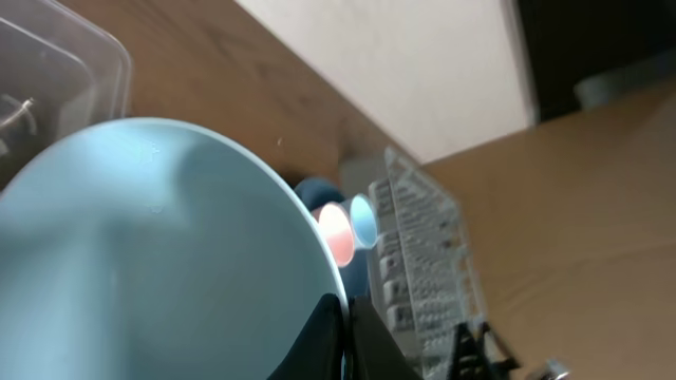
the spot at pixel (83,172) z-depth: 0.118 meters
the spot at pixel (79,321) z-depth: 0.127 meters
the spot at pixel (524,41) z-depth: 0.708 meters
the spot at pixel (82,326) z-depth: 0.127 meters
the spot at pixel (580,139) z-depth: 0.977 meters
the spot at pixel (415,240) z-depth: 0.735 meters
distance from camera to the spot at pixel (106,31): 0.338 meters
